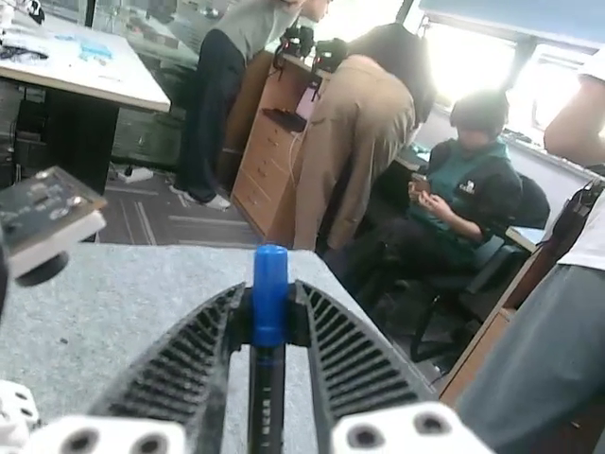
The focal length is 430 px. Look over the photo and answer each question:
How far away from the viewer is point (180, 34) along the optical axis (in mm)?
2054

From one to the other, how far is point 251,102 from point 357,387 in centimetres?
225.0

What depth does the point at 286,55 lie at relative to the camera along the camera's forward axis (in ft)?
6.80

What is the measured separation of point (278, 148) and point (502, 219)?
1005 mm

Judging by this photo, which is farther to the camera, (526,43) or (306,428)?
(526,43)

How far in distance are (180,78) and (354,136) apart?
3.456 feet

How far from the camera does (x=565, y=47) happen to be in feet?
7.44

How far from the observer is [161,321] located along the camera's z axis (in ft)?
1.69

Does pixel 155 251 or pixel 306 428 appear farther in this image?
pixel 155 251

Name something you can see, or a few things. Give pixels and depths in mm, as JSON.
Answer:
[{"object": "pen", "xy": [267, 283], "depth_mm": 127}]

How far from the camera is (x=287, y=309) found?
12.7 centimetres

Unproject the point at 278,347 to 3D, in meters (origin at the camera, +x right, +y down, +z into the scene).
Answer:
(-0.006, 0.036, 0.127)

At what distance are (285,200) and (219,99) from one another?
1.813 ft

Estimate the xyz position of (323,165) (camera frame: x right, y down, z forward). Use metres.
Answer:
(0.101, -0.221, 1.641)

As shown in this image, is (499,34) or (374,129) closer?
(374,129)

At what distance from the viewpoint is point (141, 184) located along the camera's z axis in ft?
7.04

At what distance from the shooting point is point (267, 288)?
127 mm

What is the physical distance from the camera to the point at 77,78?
1.16 metres
